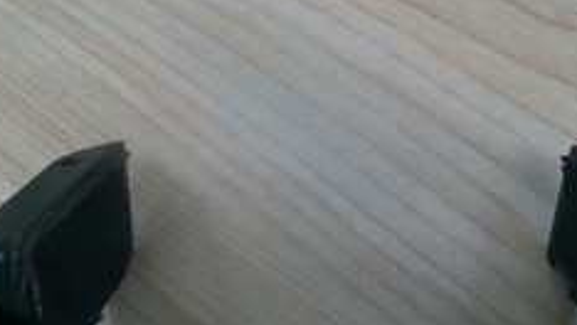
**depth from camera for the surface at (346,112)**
The camera is 11.7 cm from the surface at (346,112).

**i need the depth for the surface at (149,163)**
The depth is 11.3 cm.

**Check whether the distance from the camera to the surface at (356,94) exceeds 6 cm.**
Yes

